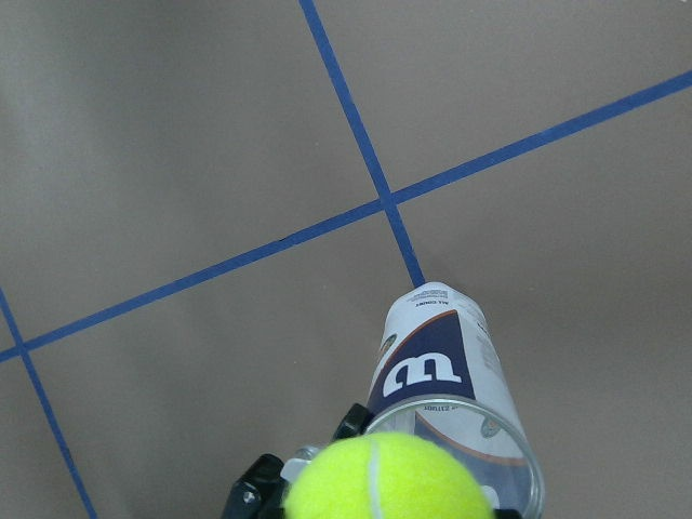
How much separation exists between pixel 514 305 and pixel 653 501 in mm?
182

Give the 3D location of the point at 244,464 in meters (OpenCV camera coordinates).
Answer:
(-0.093, 0.190, 0.458)

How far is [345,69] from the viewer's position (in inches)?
15.27

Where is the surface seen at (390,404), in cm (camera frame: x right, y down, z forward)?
(1.9, 6.4, 21.5)

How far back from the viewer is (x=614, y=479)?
382mm

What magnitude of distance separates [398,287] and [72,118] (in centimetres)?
32.9

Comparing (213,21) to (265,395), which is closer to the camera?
(213,21)

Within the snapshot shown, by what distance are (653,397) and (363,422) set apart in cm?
27.1

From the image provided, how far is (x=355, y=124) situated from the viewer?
39.2 cm

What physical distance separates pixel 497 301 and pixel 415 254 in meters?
0.072

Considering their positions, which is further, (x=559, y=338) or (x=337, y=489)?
(x=559, y=338)

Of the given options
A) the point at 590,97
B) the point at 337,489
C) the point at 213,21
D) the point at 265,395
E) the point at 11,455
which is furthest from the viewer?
the point at 11,455

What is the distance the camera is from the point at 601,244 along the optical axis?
14.24 inches

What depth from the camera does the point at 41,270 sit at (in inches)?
18.93

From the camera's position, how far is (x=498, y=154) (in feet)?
1.214

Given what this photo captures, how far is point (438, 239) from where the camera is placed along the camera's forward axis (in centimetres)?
38.9

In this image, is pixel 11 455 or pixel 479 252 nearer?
pixel 479 252

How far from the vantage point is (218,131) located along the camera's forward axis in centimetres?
41.9

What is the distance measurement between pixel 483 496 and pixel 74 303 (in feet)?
1.466

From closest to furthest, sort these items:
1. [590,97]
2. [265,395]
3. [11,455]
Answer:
[590,97] < [265,395] < [11,455]

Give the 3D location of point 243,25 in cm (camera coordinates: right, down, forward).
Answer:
(-8.2, -18.7, 40.1)

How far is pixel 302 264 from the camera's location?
418 millimetres

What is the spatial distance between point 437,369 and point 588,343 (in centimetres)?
20.0
